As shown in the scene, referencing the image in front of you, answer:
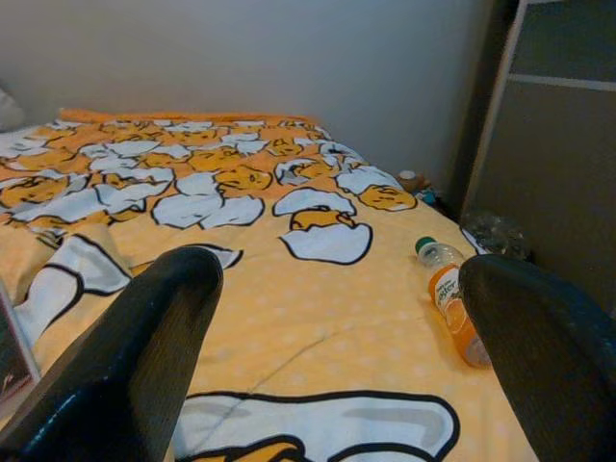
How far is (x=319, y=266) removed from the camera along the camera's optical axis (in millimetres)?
480

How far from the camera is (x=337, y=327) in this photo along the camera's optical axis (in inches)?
15.00

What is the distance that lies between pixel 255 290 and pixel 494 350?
14.11 inches

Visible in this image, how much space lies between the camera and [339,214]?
2.048 feet

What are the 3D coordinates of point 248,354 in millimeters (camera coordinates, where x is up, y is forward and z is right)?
(-108, 346, -55)

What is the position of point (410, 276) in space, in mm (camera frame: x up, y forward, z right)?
(-53, 466, 118)

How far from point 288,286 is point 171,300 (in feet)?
1.215

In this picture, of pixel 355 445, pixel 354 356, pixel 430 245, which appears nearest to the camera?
pixel 355 445

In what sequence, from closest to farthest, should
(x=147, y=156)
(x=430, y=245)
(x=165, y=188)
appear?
1. (x=430, y=245)
2. (x=165, y=188)
3. (x=147, y=156)

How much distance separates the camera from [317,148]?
3.224 feet

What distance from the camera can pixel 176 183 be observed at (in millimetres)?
733

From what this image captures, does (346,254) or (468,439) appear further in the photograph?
(346,254)

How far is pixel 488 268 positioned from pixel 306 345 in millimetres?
287

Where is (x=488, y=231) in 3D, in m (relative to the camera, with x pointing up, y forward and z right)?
(0.002, 1.203, 0.544)

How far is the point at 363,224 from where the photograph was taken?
0.590 m

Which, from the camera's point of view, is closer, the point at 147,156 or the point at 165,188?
the point at 165,188

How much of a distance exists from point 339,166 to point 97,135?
0.651m

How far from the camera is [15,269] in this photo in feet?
1.225

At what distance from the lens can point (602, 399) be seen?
0.059 meters

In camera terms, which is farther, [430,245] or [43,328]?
[430,245]

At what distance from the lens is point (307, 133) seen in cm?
114.3

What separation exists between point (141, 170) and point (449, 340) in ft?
2.201
